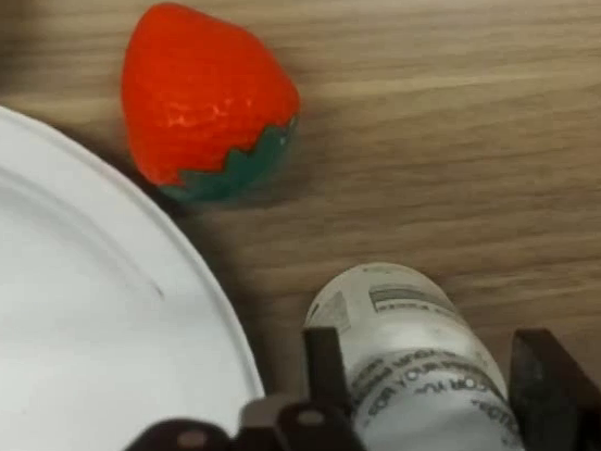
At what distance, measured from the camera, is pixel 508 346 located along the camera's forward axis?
24.5 centimetres

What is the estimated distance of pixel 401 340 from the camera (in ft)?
0.565

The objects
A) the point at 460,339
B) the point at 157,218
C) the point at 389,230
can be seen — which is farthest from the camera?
the point at 389,230

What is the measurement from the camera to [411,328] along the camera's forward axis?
176 millimetres

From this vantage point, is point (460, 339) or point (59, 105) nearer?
point (460, 339)

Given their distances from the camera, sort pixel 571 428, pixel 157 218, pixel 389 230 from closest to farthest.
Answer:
pixel 571 428, pixel 157 218, pixel 389 230

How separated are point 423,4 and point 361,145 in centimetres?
4.2

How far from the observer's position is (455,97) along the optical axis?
0.231 metres

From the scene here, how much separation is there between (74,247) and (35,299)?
0.075ft

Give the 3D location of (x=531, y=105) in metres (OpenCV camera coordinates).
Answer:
(0.066, -0.034, 0.232)

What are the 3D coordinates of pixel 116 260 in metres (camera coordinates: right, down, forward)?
(-0.052, 0.010, 0.225)

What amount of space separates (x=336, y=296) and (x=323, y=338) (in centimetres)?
6.2

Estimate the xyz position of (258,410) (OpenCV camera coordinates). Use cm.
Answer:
(-0.8, 3.4, 14.2)

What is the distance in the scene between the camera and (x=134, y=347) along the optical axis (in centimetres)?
24.0

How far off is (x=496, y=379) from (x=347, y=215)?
0.262ft

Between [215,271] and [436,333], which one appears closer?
[436,333]

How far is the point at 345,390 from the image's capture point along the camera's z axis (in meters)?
0.136

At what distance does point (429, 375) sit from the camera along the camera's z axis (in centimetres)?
15.8

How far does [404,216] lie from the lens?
238 millimetres

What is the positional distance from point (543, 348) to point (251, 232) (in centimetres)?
10.6

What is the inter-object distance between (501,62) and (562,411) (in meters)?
0.121

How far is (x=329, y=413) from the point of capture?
0.411 feet
